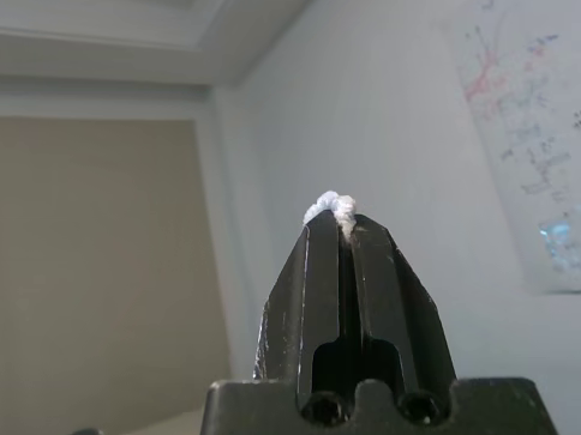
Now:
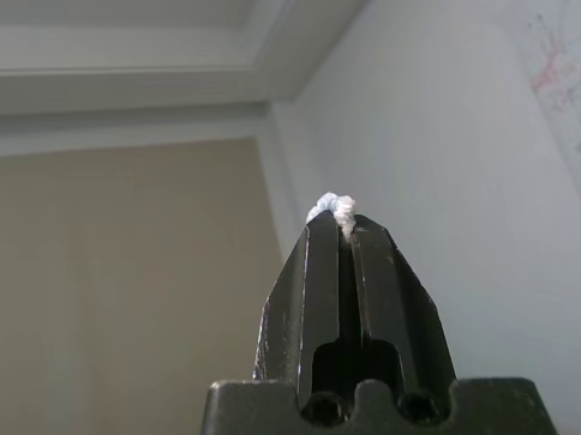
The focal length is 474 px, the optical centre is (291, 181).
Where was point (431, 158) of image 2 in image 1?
[366, 156]
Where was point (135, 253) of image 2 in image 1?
[56, 231]
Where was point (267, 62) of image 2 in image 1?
[211, 46]
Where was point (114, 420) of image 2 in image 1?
[21, 406]
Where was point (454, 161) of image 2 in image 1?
[388, 160]
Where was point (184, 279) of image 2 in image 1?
[108, 262]
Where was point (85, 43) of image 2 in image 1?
[16, 4]
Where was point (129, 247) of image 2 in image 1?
[50, 225]
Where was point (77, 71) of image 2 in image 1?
[4, 32]
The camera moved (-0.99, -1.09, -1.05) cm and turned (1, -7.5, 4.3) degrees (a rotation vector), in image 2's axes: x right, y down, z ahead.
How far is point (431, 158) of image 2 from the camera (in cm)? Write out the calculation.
Same point in image 1: (366, 156)
Lens distortion: small
Without the rotation = (366, 156) rotated by (-1, 7.5, -4.3) degrees = (429, 156)
Shift in x = 429 - 431 = -2 px, too small to triangulate
Depth ≈ 180.0 cm
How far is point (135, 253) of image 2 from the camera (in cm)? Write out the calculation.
Same point in image 1: (56, 231)
Lens distortion: small
Without the rotation = (56, 231) rotated by (-1, 7.5, -4.3) degrees = (133, 251)
Shift in x = 133 - 135 = -2 px, too small to triangulate
Depth ≈ 216.3 cm
